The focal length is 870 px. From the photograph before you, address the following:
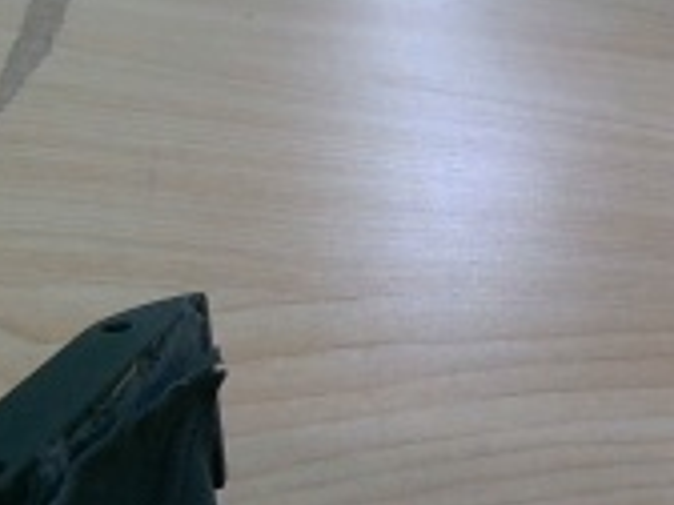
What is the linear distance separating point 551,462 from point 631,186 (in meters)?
0.104

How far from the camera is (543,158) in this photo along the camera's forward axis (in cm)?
23.5

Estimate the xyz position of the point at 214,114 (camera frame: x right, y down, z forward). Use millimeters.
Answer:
(-29, -34, 231)

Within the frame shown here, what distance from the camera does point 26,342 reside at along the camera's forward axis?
0.541ft

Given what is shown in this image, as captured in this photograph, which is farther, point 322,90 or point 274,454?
point 322,90

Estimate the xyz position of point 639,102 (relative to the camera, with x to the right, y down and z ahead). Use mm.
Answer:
(97, -49, 271)

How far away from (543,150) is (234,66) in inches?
3.44

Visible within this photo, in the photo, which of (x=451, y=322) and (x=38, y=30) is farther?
(x=38, y=30)

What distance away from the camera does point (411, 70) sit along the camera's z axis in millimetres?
263

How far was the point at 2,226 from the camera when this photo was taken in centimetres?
18.8

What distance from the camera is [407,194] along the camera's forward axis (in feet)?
0.702

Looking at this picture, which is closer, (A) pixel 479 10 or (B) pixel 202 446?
(B) pixel 202 446

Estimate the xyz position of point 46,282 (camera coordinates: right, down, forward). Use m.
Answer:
(-0.053, 0.006, 0.177)

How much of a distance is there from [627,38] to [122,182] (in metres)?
0.194

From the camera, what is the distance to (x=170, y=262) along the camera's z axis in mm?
186

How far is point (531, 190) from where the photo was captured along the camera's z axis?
0.223 m

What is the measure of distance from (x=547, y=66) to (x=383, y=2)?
60mm

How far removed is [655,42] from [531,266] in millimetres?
153

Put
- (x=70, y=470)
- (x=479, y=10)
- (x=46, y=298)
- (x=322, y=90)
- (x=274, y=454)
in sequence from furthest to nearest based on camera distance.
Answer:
(x=479, y=10) > (x=322, y=90) > (x=46, y=298) > (x=274, y=454) > (x=70, y=470)

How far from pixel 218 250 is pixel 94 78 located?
0.072m

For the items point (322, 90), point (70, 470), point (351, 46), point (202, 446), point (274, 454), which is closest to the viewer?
point (70, 470)

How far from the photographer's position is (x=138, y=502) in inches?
3.17

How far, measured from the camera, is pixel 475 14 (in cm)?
30.3
